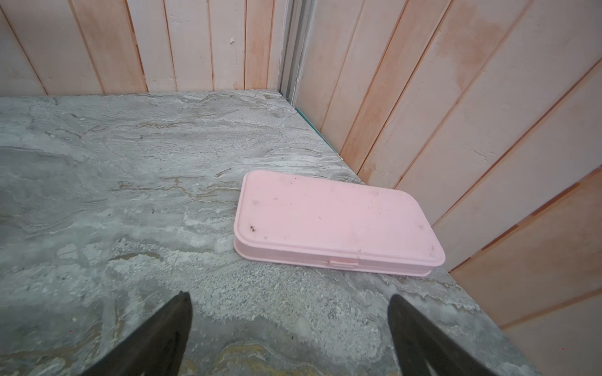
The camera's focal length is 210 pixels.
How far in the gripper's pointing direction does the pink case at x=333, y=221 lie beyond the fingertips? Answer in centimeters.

Roughly 10.8 centimeters.

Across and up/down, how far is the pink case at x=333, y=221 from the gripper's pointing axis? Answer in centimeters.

Go 4.2 centimeters to the right and 3.4 centimeters down.

